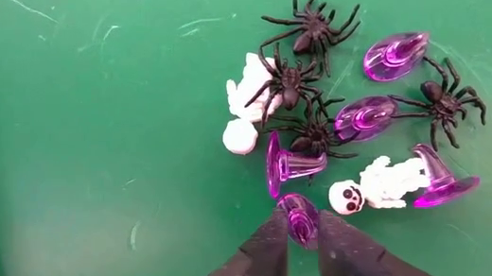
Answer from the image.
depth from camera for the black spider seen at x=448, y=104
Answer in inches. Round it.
I'd say 4 in.

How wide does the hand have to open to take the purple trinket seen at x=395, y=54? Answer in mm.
I'd estimate 15 mm.

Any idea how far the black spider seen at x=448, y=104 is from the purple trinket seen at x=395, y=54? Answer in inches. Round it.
Close to 1 in.

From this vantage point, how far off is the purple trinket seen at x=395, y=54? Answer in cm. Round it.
I'd estimate 11 cm.

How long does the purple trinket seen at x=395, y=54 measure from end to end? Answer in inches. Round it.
1 in or so.

